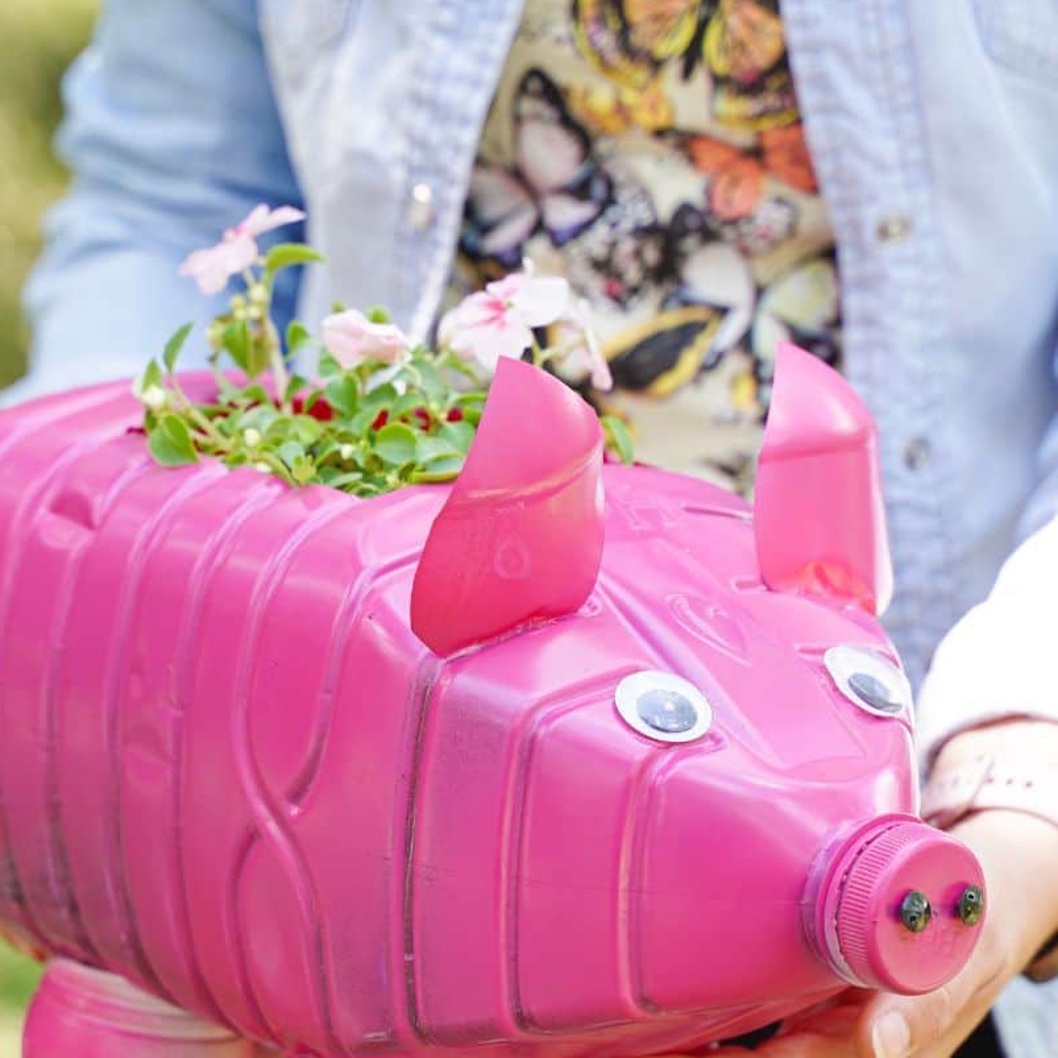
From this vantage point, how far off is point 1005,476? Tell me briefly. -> The camera is 1014 mm from point 1005,476.
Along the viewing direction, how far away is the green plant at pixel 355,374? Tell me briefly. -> That's 906 mm.
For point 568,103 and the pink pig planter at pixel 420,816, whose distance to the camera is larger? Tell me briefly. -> Point 568,103, it's more distant.
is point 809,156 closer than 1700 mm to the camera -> yes
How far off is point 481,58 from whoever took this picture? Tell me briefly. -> Close to 994 mm.
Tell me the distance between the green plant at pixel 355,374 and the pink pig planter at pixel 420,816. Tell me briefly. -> Estimated: 139 mm.
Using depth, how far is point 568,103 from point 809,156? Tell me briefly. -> roughly 70 mm
